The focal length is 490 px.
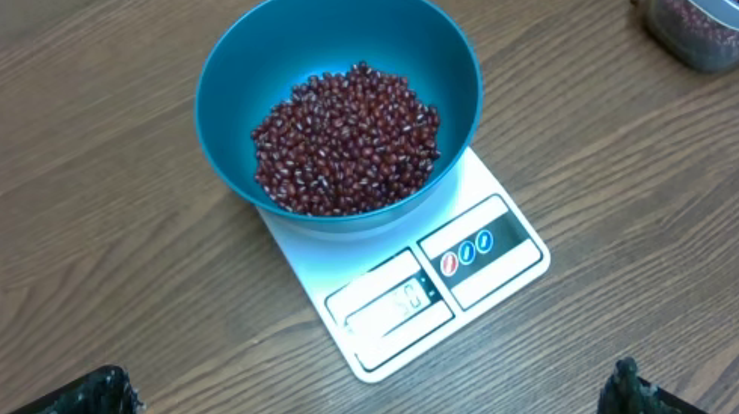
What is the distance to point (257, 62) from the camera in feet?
1.09

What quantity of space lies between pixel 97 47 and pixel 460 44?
345 millimetres

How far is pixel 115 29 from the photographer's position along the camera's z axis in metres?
0.46

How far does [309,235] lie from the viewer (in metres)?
0.34

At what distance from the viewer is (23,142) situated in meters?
0.41

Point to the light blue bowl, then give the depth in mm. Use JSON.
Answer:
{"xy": [288, 48], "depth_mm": 345}

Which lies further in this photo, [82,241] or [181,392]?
[82,241]

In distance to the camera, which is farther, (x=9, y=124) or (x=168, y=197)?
(x=9, y=124)

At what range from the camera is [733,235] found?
338 millimetres

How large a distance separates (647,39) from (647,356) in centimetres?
26.3

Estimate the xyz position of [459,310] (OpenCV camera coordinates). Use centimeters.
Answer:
(5.8, 6.8, 31.6)

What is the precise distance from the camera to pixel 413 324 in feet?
1.03

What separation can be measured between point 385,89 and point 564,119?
14.8 cm

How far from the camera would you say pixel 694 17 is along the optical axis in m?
0.35

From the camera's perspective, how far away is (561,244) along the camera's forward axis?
0.34m

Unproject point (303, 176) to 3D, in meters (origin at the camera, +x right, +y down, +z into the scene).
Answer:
(-0.042, -0.019, 0.315)

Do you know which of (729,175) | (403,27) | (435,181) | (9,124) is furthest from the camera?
(9,124)

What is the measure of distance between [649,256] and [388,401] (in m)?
0.20

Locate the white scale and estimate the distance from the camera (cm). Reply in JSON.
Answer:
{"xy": [420, 289], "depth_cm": 32.0}
